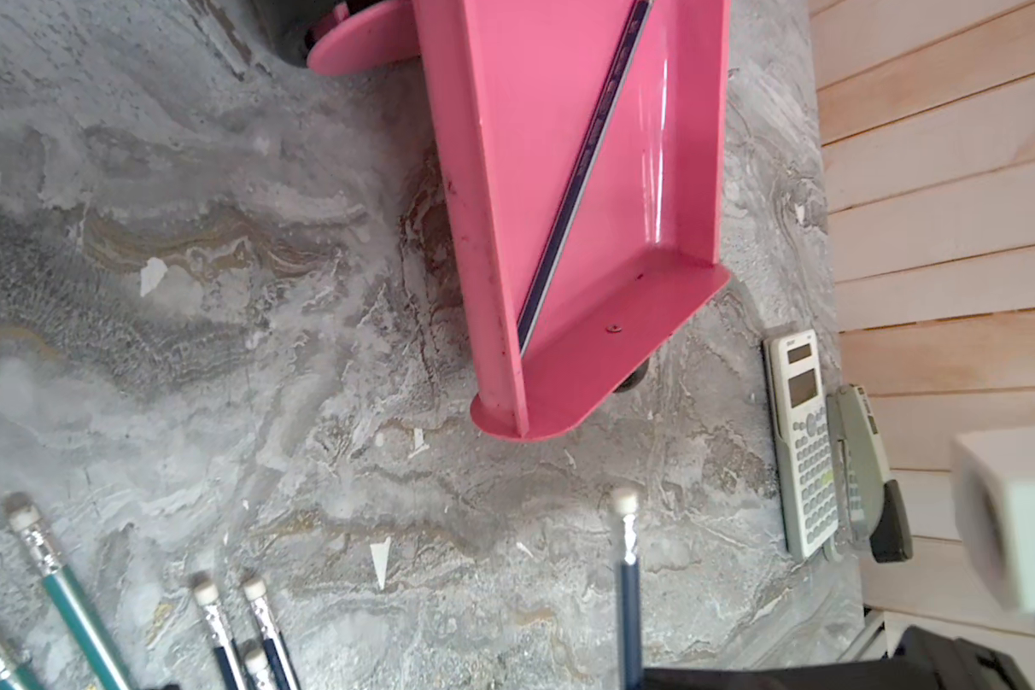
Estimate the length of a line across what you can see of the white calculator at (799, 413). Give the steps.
Physical span ≈ 16.9 cm
Edges: (790, 334), (815, 551)
Span in pixels = √((815 − 790)² + (551 − 334)²) = 218 px
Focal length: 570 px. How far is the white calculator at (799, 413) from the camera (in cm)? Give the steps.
Depth = focal length × physical span / span in pixels = 570 × 16.9 / 218 = 44.2 cm
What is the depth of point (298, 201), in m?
0.219
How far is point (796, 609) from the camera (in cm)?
47.5
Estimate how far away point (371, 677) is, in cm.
22.7
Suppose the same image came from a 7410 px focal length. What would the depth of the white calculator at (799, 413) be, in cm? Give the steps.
Depth = focal length × physical span / span in pixels = 7410 × 16.9 / 218 = 574.4 cm
